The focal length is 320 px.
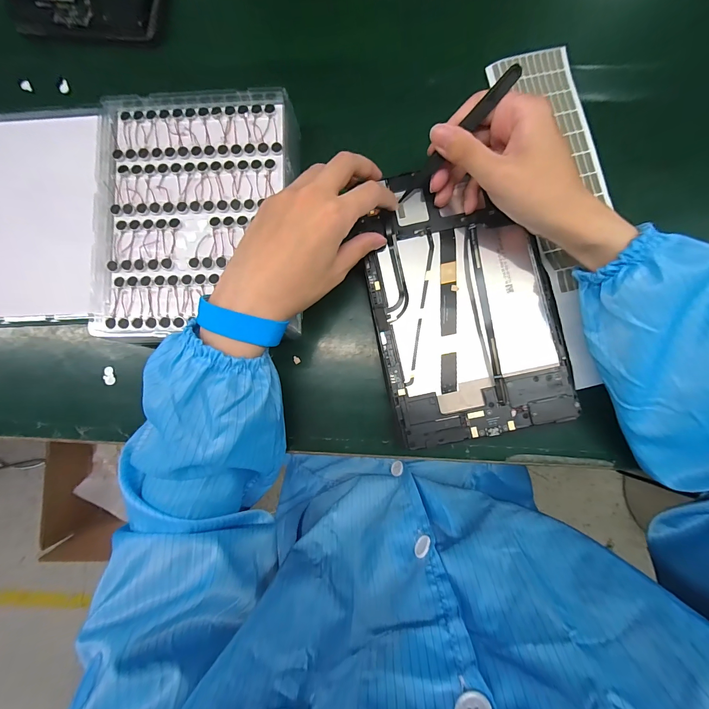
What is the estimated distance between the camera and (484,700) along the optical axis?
17.1 centimetres

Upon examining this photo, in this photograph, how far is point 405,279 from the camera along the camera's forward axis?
0.28 meters

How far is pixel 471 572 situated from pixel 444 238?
0.28 m

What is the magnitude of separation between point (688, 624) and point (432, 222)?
320 millimetres

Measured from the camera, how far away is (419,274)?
28.2 cm

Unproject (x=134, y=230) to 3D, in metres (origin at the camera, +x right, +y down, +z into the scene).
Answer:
(-0.196, -0.110, 0.282)

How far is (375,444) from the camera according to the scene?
0.967 feet

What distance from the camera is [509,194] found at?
233mm

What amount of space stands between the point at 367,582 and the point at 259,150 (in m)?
0.40

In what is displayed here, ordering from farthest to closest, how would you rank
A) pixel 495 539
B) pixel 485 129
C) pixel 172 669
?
1. pixel 495 539
2. pixel 485 129
3. pixel 172 669

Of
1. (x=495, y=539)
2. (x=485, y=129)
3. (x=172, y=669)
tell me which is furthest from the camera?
(x=495, y=539)

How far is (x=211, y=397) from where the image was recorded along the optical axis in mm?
215

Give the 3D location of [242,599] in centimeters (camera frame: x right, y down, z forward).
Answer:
(-9.2, 20.1, 26.0)

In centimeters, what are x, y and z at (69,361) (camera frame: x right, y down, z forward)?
(-28.4, 0.7, 31.6)

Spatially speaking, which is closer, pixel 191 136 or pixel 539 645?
pixel 539 645

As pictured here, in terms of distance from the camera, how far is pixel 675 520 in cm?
26.6

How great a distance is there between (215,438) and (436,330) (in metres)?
0.19

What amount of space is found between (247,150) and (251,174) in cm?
2.3

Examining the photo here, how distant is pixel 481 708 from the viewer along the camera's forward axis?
16.8 cm

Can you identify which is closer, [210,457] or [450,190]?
[210,457]

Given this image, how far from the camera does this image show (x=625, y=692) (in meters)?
0.17

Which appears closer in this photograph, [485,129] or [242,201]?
[485,129]

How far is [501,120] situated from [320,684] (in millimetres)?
416
